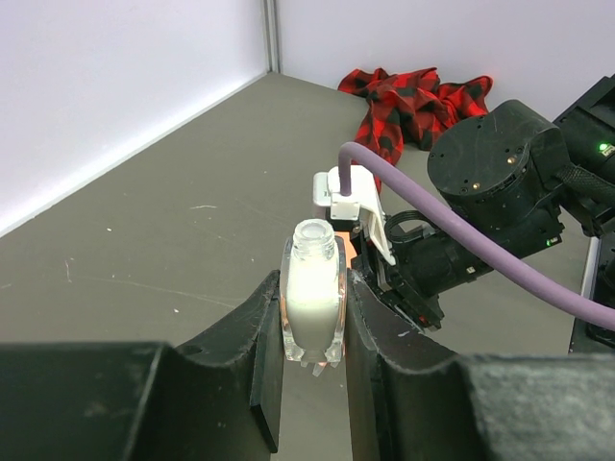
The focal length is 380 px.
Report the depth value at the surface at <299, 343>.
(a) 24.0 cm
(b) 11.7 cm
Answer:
b
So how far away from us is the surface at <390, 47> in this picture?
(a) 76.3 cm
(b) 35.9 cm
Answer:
a
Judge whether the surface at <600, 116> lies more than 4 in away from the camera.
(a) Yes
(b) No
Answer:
a
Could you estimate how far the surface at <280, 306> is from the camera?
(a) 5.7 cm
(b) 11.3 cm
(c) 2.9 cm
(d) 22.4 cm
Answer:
b
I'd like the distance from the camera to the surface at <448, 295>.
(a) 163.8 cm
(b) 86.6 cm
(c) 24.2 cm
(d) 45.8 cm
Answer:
d
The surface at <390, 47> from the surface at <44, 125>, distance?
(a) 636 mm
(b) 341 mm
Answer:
a
